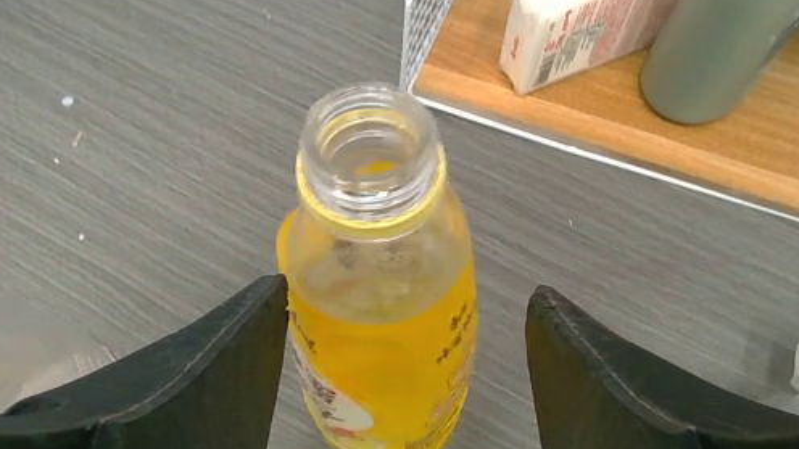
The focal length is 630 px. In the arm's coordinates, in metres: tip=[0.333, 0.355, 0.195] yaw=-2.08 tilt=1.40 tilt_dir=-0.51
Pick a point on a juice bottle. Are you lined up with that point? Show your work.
Juice bottle: pixel (379, 321)
Going straight down, the gripper lands at: (402, 297)
Error right in the image ≈ -0.006 m
Error up in the image ≈ -0.004 m
Image right, in the arm's axes = (cos(yaw), sin(yaw)) = (cos(-2.08), sin(-2.08)) = (-0.487, -0.873)
Image up, in the arm's axes = (-sin(yaw), cos(yaw)) = (0.873, -0.487)
Move = error right × image right + error up × image up = -0.006 × (-0.487, -0.873) + (-0.004) × (0.873, -0.487) = (-0.001, 0.007) m
Goal = tip + move = (0.333, 0.355) + (-0.001, 0.007) = (0.332, 0.362) m
Length of the move = √((-0.001)² + 0.007²) = 0.007 m
Lined up (within 0.02 m)? 0.007 < 0.02, so yes
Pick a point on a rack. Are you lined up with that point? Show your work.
Rack: pixel (798, 166)
Going straight down, the gripper lands at: (402, 297)
Error right in the image ≈ 0.231 m
Error up in the image ≈ 0.154 m
Image right, in the arm's axes = (cos(yaw), sin(yaw)) = (cos(-2.08), sin(-2.08)) = (-0.487, -0.873)
Image up, in the arm's axes = (-sin(yaw), cos(yaw)) = (0.873, -0.487)
Move = error right × image right + error up × image up = 0.231 × (-0.487, -0.873) + 0.154 × (0.873, -0.487) = (0.022, -0.277) m
Goal = tip + move = (0.333, 0.355) + (0.022, -0.277) = (0.355, 0.078) m
Length of the move = √(0.022² + (-0.277)²) = 0.278 m
Lined up (within 0.02 m)? 0.278 ≥ 0.02, so no
